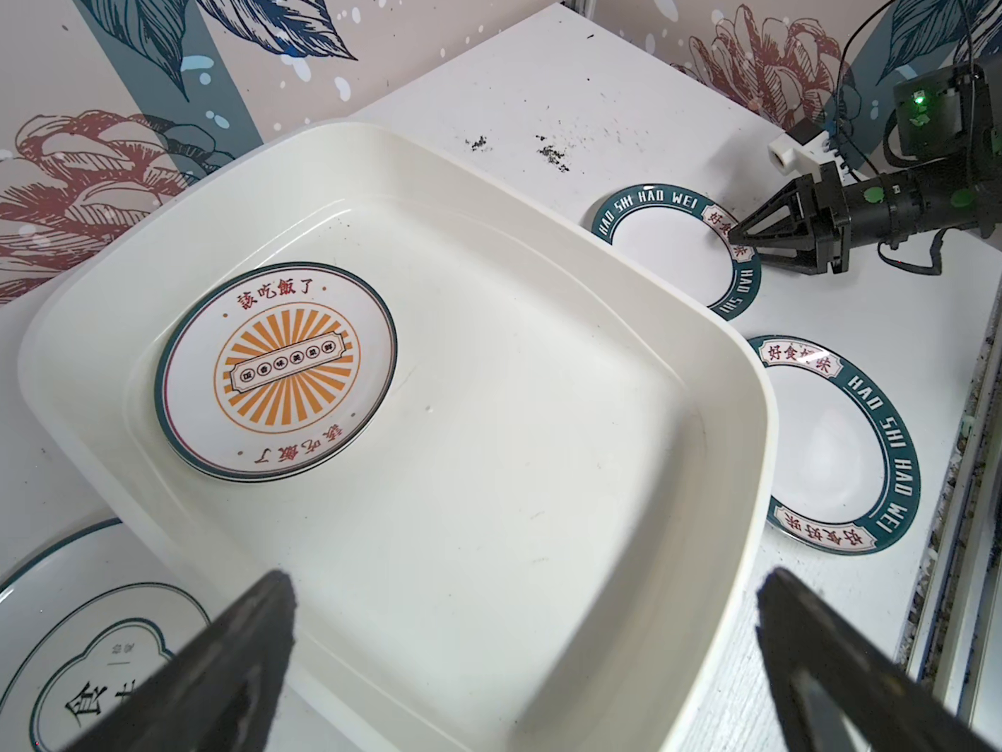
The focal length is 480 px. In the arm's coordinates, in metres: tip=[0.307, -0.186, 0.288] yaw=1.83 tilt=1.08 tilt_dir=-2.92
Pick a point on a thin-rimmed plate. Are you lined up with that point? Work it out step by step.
Thin-rimmed plate: at (846, 476)
Going straight down, the gripper lands at: (488, 653)
Error right in the picture ≈ 0.298 m
Error up in the picture ≈ 0.114 m
Picture right, in the arm's axes = (cos(yaw), sin(yaw)) = (cos(1.83), sin(1.83)) = (-0.256, 0.967)
Picture up, in the arm's axes = (-sin(yaw), cos(yaw)) = (-0.967, -0.256)
Move = error right × picture right + error up × picture up = 0.298 × (-0.256, 0.967) + 0.114 × (-0.967, -0.256) = (-0.187, 0.259) m
Goal = tip + move = (0.307, -0.186) + (-0.187, 0.259) = (0.120, 0.073) m
Length of the move = √((-0.187)² + 0.259²) = 0.319 m
Lined up (within 0.02 m)? 0.319 ≥ 0.02, so no
